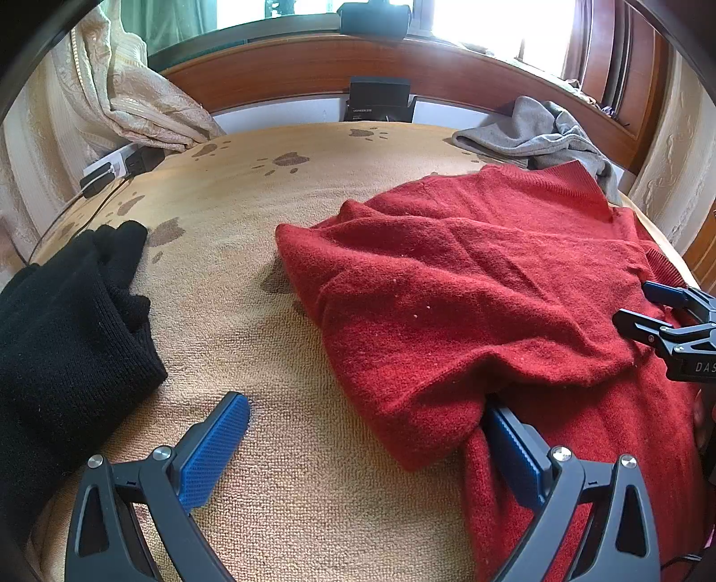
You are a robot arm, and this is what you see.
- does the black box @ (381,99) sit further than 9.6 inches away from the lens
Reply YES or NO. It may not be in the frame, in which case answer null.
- YES
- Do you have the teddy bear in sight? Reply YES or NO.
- NO
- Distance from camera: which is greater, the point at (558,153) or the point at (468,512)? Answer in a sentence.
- I think the point at (558,153).
